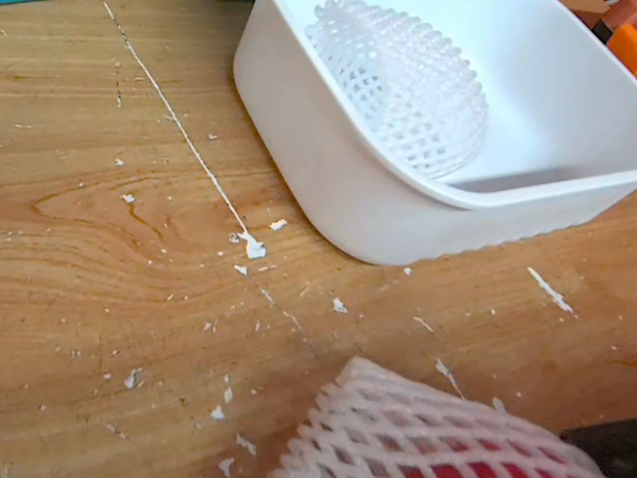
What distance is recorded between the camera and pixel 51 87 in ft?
0.923

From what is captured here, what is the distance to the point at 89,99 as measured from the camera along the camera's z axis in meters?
0.289

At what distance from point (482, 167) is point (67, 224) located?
0.850 feet

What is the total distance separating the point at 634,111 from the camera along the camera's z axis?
0.429 m

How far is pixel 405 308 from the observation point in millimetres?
319

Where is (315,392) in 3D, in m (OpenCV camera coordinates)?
(-0.004, 0.054, 0.268)

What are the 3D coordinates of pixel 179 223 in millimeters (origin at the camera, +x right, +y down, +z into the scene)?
(-60, -7, 278)

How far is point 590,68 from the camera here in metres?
0.447

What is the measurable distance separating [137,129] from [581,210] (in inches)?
9.01

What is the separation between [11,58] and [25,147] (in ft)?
0.168

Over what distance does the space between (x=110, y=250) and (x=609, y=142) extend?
319 millimetres

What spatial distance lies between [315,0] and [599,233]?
220 mm

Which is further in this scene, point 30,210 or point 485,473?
point 30,210

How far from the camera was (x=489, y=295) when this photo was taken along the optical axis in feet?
1.171

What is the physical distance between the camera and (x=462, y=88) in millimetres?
324

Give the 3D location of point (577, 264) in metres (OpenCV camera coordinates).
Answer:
(0.139, 0.011, 0.413)

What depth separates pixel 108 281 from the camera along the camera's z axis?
24.4cm

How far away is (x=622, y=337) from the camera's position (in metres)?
0.391

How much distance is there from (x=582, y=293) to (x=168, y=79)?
0.246m

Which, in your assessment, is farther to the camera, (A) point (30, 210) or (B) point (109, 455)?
(A) point (30, 210)
